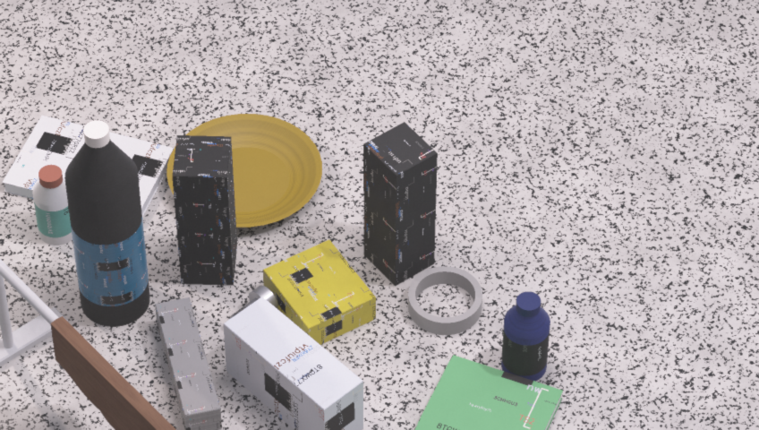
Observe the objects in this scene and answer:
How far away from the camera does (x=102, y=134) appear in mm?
3019

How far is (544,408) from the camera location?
3.122 m

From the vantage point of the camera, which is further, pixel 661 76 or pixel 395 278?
pixel 661 76

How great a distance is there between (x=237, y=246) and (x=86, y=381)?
1.282 feet

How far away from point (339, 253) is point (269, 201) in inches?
6.35

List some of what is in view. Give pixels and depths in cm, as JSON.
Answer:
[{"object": "box", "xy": [205, 210], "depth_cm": 316.7}]

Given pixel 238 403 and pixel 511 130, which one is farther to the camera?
pixel 511 130

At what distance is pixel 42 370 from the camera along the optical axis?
10.429 ft

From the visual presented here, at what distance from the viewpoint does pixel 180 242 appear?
3213mm

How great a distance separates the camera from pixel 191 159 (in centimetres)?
314.1

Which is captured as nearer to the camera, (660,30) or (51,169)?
(51,169)

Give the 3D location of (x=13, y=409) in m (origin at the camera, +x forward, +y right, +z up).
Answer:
(3.137, -0.447, -0.238)

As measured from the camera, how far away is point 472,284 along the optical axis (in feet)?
10.641

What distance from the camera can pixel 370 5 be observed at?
3622 mm

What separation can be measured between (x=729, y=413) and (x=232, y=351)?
2.008ft

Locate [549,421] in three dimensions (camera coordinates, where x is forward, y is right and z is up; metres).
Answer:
(3.119, 0.206, -0.251)

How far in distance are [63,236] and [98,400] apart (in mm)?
376

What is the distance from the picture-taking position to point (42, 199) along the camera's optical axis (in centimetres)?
326.1
